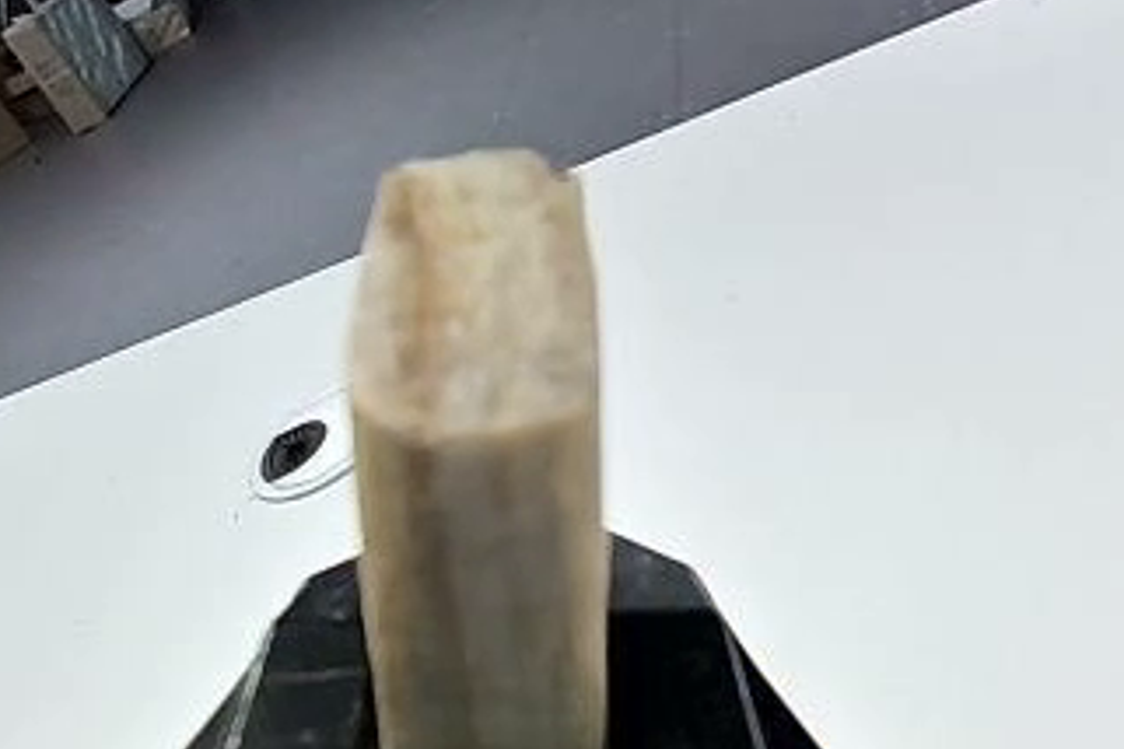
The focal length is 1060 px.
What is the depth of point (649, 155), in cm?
36.6
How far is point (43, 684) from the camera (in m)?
0.33
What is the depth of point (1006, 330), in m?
0.24
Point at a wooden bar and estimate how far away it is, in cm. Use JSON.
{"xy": [474, 449], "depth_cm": 5.5}
